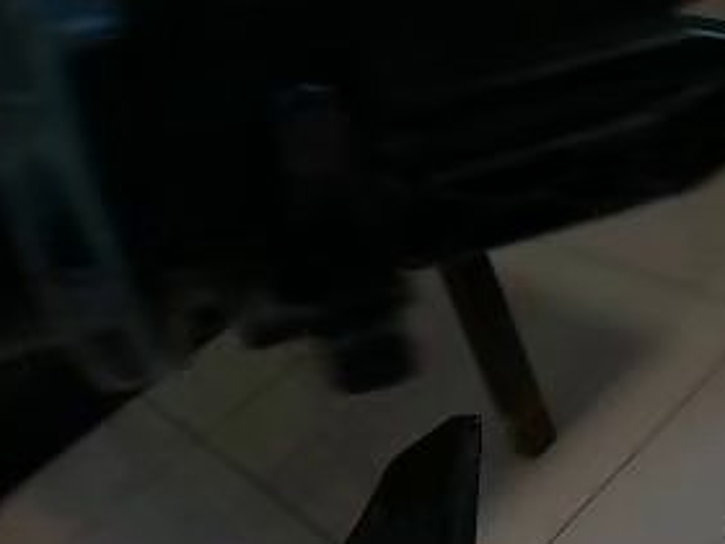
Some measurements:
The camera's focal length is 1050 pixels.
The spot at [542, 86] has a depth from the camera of 15 cm.
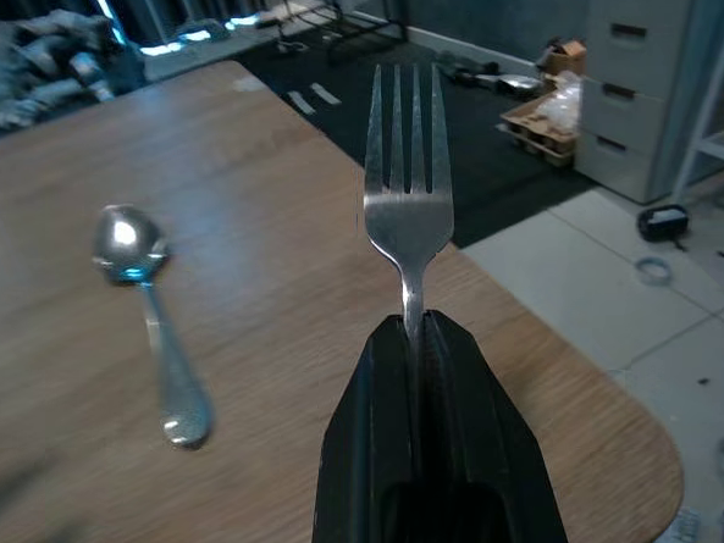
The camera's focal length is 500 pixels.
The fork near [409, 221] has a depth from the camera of 12 cm.
